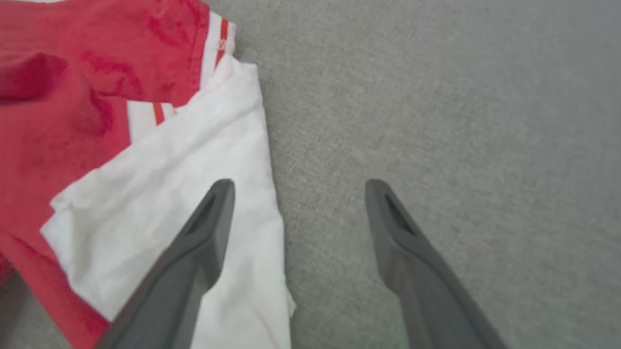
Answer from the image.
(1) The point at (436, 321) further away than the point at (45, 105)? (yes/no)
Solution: no
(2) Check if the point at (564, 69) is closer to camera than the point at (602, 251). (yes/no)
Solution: no
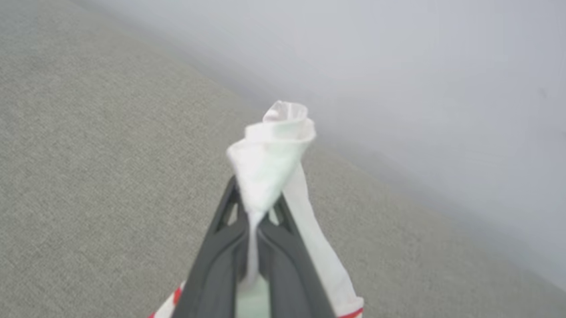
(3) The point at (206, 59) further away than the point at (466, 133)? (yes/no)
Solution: yes
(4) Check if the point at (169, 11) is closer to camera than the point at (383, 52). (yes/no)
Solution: no
